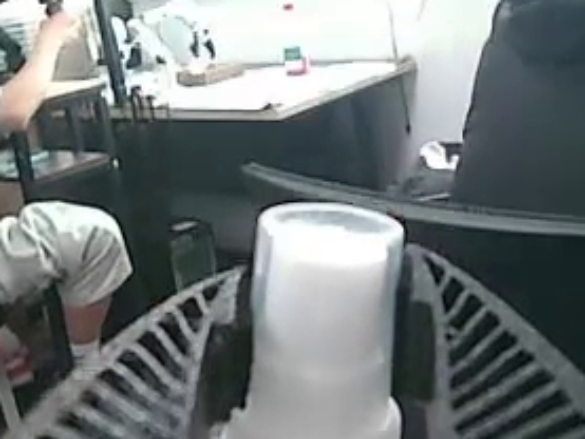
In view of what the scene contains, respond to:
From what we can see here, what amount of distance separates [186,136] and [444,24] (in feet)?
2.23

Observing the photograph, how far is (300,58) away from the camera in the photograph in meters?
2.41

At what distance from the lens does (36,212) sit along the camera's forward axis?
1904 millimetres

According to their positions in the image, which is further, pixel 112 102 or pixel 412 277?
pixel 112 102

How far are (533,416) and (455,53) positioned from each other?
89.19 inches

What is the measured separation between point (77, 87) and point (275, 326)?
6.681ft

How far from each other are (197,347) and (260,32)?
2.54 metres

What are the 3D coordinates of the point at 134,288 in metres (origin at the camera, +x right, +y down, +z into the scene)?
(-0.361, 0.154, 2.266)

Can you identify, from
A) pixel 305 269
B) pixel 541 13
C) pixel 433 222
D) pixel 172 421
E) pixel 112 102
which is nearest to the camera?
pixel 172 421

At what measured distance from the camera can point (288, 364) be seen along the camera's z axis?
131 millimetres

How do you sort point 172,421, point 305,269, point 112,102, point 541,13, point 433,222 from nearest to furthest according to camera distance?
point 172,421 → point 305,269 → point 433,222 → point 541,13 → point 112,102

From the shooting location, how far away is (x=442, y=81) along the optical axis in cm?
234.2

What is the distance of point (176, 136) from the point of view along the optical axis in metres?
2.27

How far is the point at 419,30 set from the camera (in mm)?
2334

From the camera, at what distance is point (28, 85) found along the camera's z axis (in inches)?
73.01

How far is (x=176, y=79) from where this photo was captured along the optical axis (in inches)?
93.88

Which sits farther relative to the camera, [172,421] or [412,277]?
[412,277]

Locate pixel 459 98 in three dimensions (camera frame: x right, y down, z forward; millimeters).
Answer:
(412, -299, 2328)

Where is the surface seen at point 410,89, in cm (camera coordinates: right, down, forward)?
(30.1, -33.0, 241.0)

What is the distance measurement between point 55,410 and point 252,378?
0.04 meters

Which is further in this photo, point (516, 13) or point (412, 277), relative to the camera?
point (516, 13)

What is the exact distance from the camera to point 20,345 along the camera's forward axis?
2.10m

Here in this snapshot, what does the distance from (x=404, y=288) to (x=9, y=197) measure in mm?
2000
